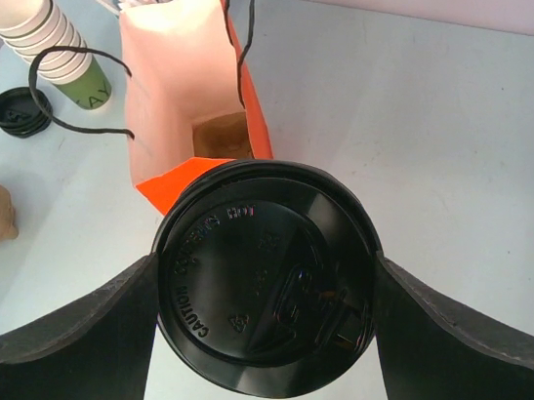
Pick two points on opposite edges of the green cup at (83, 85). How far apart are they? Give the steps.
Actual size ≈ 6.8 cm
Endpoints: (67, 95), (104, 73)
Apparent size = √((104 - 67)² + (95 - 73)²) = 43 px
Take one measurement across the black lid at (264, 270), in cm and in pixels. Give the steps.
Actual size ≈ 8.2 cm
Endpoints: (255, 394), (273, 162)
Apparent size = √((273 - 255)² + (394 - 162)²) = 233 px
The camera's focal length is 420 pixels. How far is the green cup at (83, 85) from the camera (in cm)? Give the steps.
Distance from the camera = focal length × actual size / apparent size = 420 × 6.8 / 43 = 66.4 cm
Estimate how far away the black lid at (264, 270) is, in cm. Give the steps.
Distance from the camera = focal length × actual size / apparent size = 420 × 8.2 / 233 = 14.8 cm
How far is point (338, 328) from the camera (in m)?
0.146
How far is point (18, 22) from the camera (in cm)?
54.1
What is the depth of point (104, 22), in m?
0.807
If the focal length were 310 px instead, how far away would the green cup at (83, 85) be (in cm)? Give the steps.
Distance from the camera = focal length × actual size / apparent size = 310 × 6.8 / 43 = 49.0 cm
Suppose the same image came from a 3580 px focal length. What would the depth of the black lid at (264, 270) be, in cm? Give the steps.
Distance from the camera = focal length × actual size / apparent size = 3580 × 8.2 / 233 = 126.0 cm
